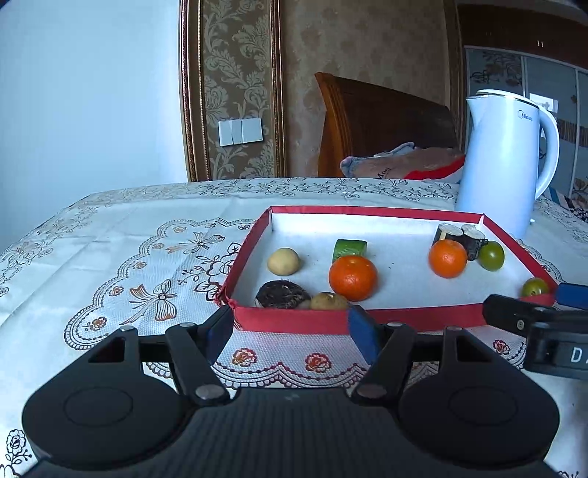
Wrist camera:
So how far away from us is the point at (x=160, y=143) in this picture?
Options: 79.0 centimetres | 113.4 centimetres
79.0 centimetres
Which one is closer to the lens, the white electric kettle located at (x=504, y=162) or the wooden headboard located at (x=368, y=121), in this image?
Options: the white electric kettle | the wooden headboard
the white electric kettle
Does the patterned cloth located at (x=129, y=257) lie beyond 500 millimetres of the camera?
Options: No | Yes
No
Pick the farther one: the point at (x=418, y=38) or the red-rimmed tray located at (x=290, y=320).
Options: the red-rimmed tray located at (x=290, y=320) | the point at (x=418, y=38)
the point at (x=418, y=38)
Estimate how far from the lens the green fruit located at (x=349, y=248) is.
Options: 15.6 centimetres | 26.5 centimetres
26.5 centimetres
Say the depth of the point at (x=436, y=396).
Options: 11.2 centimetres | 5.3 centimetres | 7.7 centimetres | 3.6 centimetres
5.3 centimetres
